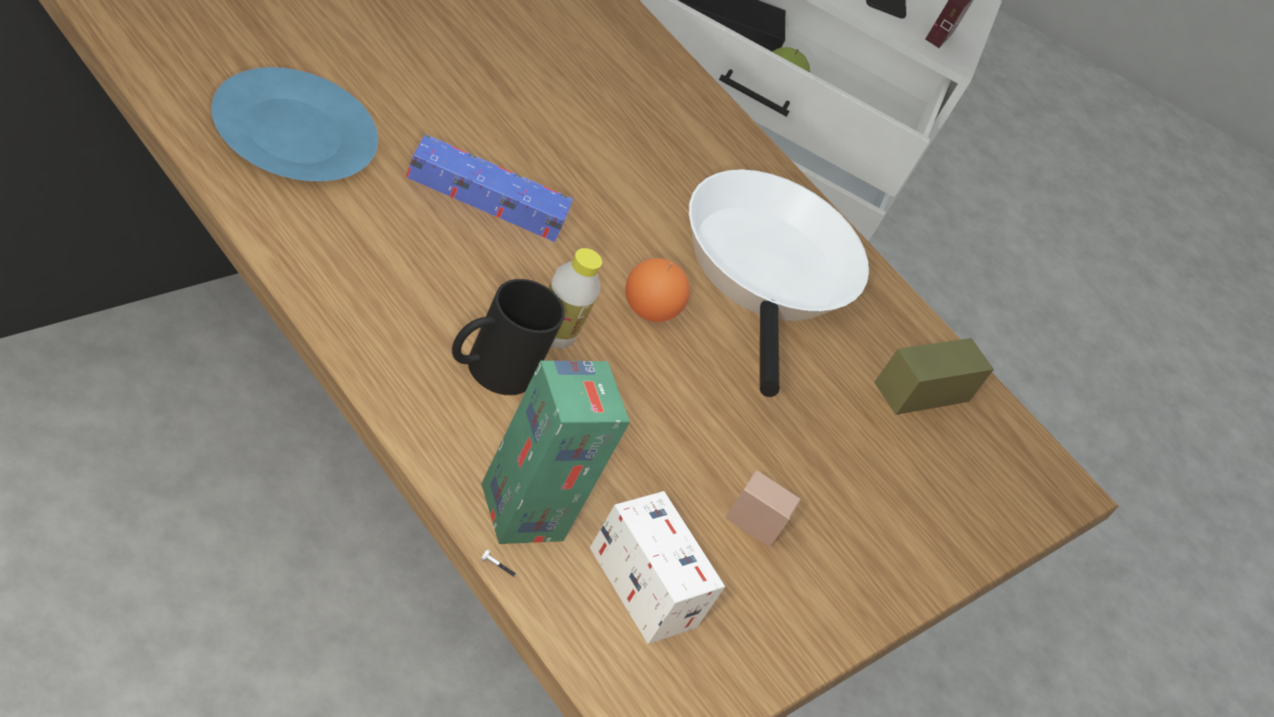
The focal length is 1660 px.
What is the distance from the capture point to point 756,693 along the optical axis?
1.618m

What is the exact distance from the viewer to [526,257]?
1916 millimetres

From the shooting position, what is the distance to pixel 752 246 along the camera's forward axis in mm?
2074

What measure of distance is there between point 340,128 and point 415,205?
134 millimetres

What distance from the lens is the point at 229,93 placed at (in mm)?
1901

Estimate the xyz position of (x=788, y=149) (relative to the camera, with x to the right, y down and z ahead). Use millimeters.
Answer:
(275, -379, 3025)

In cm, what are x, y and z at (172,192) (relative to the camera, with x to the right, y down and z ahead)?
(-74.9, -26.8, 268.4)

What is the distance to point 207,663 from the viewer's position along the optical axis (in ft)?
7.985

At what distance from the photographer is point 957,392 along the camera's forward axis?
6.545 ft

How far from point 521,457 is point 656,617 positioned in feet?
0.657

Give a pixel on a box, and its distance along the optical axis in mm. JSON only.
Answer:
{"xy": [554, 450], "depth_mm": 1528}

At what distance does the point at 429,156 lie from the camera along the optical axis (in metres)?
1.917

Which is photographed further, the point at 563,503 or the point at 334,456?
the point at 334,456

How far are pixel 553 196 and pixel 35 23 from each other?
0.811 metres

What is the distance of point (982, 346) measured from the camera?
360.5 cm

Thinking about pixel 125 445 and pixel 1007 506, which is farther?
pixel 125 445

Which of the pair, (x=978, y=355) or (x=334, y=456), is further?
(x=334, y=456)

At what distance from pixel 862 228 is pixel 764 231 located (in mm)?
739
